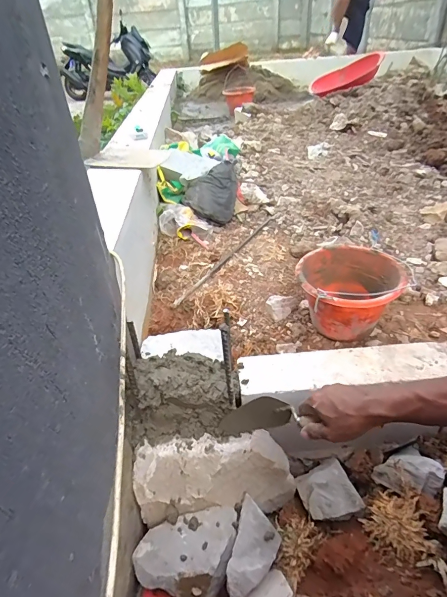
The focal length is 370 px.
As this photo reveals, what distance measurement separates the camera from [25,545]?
0.311 metres

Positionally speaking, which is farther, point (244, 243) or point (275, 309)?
point (244, 243)

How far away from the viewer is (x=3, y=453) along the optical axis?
29.1cm

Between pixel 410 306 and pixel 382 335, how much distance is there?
0.462 ft

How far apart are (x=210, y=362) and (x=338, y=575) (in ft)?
1.336

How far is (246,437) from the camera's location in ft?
2.232

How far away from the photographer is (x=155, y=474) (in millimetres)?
671

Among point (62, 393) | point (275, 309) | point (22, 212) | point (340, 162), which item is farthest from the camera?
point (340, 162)

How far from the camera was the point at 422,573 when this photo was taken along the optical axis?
0.580 m

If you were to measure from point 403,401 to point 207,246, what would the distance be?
35.97 inches

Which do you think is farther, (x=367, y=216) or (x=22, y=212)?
(x=367, y=216)

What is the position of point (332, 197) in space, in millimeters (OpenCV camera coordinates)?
(394, -365, 1329)

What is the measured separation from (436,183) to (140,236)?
44.48 inches

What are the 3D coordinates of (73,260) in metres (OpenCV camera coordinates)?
(-0.195, -0.050, 0.477)

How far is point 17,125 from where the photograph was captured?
0.360 metres

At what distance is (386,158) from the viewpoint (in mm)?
1628

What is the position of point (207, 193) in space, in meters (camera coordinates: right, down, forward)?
(-0.058, -0.377, 1.321)

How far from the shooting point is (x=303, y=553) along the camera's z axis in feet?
1.995

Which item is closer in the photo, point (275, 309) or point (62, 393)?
point (62, 393)

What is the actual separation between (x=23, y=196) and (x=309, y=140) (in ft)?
5.928

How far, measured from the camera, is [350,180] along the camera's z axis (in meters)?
1.437

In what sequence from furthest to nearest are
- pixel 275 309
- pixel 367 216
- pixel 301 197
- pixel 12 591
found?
1. pixel 301 197
2. pixel 367 216
3. pixel 275 309
4. pixel 12 591

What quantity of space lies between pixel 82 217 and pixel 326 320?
0.594 m
